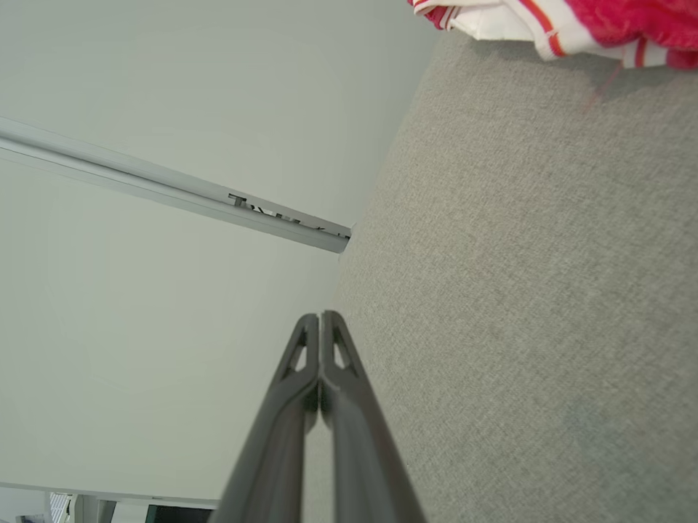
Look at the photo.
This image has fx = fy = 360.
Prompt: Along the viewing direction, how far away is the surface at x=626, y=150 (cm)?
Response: ~17.3cm

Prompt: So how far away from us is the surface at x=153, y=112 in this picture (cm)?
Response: ~63.5cm

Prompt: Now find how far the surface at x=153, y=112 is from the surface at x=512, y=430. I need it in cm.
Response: ~72.1cm

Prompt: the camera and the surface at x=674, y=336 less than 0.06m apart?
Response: nope

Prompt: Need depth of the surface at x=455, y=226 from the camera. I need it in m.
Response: ~0.278m

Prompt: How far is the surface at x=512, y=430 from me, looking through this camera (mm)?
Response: ~172mm

